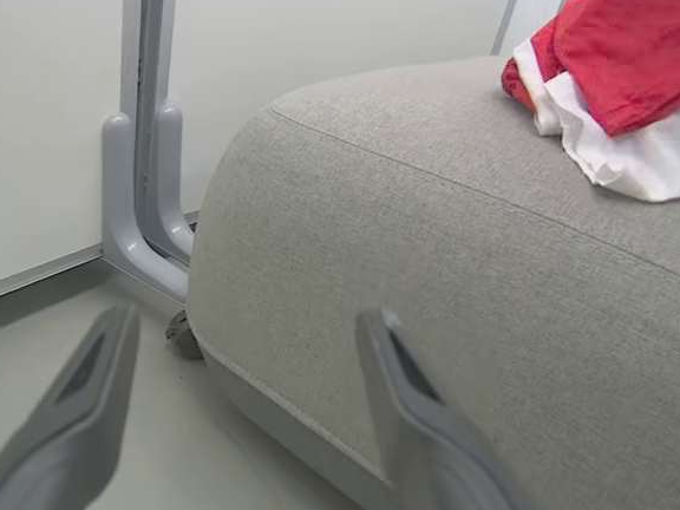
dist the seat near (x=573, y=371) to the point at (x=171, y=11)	562 mm
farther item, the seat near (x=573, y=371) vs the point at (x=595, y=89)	The point at (x=595, y=89)
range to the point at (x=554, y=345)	330 mm
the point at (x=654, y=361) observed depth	307 mm
